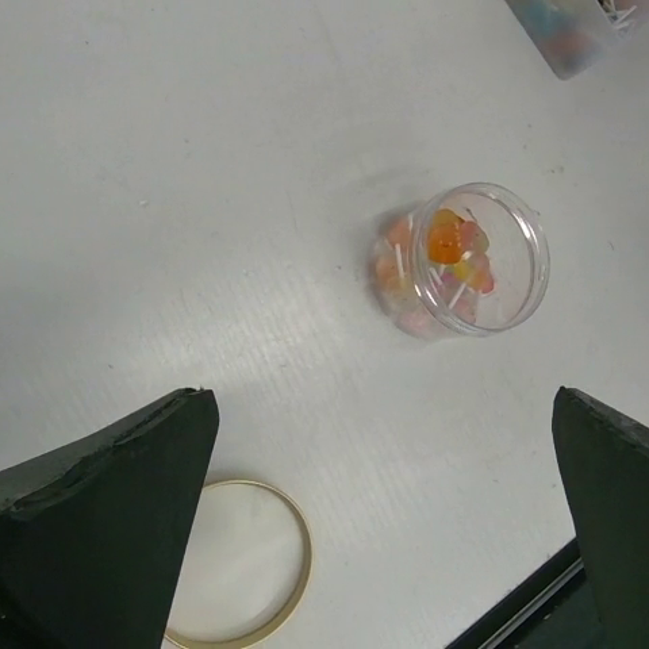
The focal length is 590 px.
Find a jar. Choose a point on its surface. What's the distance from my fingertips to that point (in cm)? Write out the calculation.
Where the fingertips would meet: pixel (380, 404), depth ≈ 14.9 cm
Jar: pixel (460, 262), depth ≈ 33.4 cm
Ahead = object depth - fingertip depth = 33.4 - 14.9 = 18.5 cm
Right of the fingertips ≈ 4.3 cm
Down from the fingertips ≈ -5.7 cm
Distance = √(ahead² + right² + down²) = √(18.5² + 4.3² + (-5.7)²) = 19.8 cm
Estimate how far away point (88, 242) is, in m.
0.28
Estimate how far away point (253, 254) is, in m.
0.32
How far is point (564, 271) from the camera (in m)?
0.41
